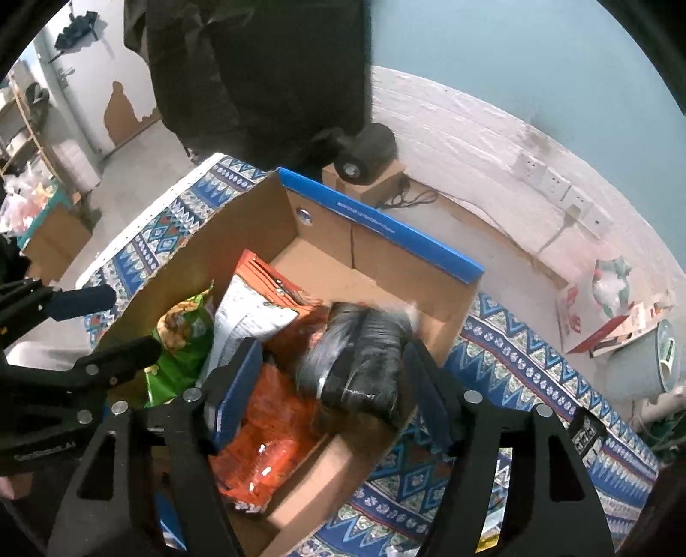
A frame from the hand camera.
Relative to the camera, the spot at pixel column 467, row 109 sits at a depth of 21.6 inches.
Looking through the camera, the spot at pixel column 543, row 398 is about 8.3 inches away.
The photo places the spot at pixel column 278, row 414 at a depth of 6.9 inches.
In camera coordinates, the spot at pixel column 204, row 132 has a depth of 22.1 inches.
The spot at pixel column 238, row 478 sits 5.7 inches from the camera.
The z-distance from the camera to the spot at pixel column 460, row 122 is 23.4 inches.
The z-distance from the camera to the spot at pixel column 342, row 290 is 12.1 inches.
